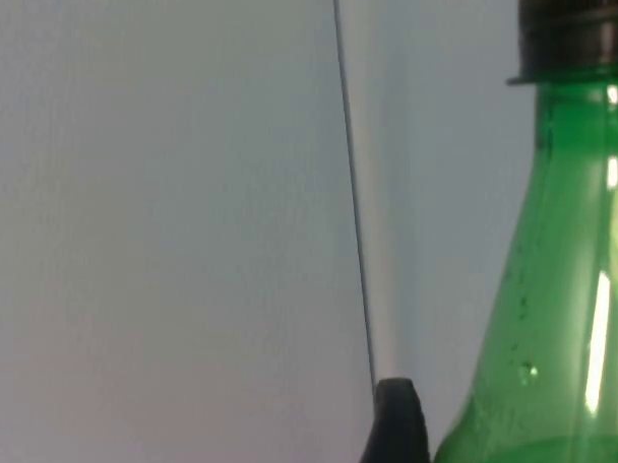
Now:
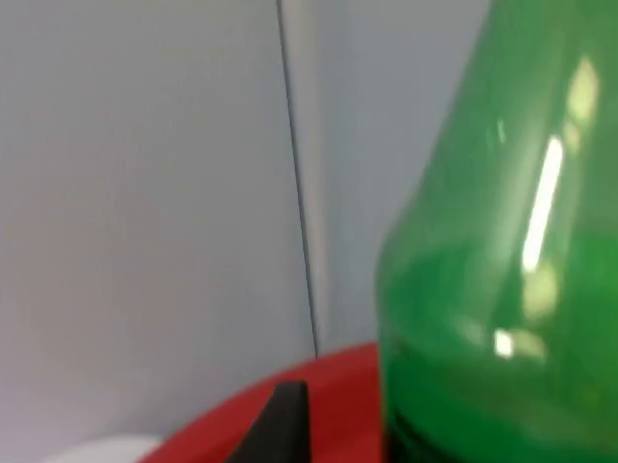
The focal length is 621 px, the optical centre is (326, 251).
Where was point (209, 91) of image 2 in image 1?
[288, 273]
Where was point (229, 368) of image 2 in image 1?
out of view
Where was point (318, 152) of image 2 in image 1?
[391, 325]
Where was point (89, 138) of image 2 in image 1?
[175, 321]
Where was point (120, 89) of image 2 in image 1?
[207, 275]
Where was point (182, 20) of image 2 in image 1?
[266, 212]
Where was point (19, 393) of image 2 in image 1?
out of view
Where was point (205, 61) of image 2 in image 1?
[286, 246]
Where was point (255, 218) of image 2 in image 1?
[328, 393]
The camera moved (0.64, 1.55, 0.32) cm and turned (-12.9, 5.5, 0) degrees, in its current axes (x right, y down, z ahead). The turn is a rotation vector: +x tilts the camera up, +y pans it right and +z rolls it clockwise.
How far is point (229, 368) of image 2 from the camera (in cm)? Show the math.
Match in image 1: out of view, so can't triangulate
Depth ≈ 33.2 cm
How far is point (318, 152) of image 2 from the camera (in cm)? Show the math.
Match in image 1: (391, 325)
Lens distortion: small
With the camera's turn undone = (391, 325) rotated by (12.9, -5.5, 0) degrees = (331, 184)
Shift in y = 184 − 152 = 32 px
Pixels from centre = 184 − 251 = -67 px
Depth = (focal length × move down − pixels from centre × move ahead) ÷ shift = (621 × 1.55 − (-67) × 0.32) ÷ 32 = (962.55 − (-21.44)) ÷ 32 = 983.99 ÷ 32 = 30.7 cm
